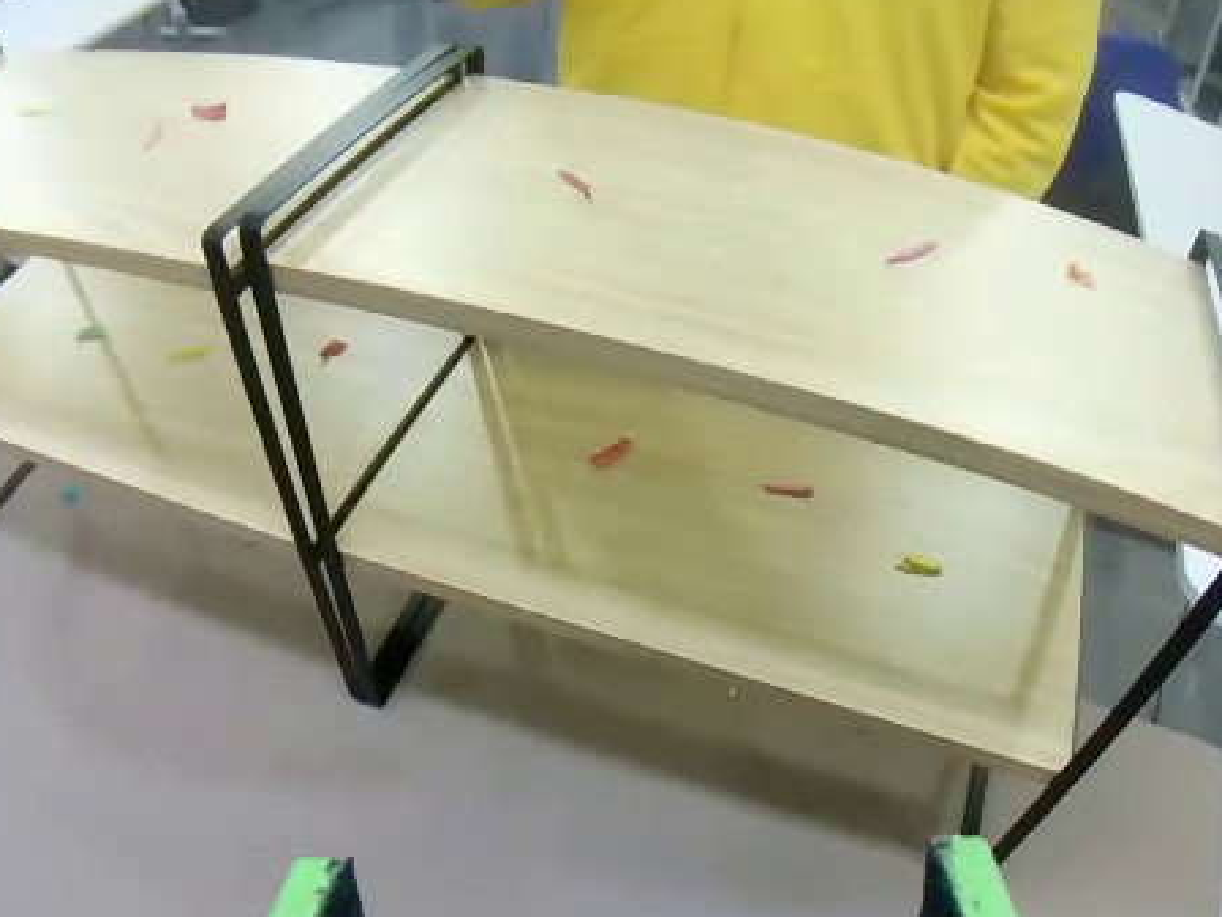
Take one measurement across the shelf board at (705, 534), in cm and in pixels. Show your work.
Actual size: about 39.2 cm
Edge pixels: (404, 442), (1075, 648)
Size in the image = sqrt((1075 - 404)^2 + (648 - 442)^2) = 702 px
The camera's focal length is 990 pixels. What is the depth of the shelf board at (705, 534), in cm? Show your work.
Distance from the camera = focal length * actual size / size in the image = 990 * 39.2 / 702 = 55.3 cm
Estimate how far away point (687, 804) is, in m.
0.60
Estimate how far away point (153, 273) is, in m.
0.39
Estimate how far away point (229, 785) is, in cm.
59.7
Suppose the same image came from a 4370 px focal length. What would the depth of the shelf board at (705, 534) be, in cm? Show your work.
Distance from the camera = focal length * actual size / size in the image = 4370 * 39.2 / 702 = 244.0 cm
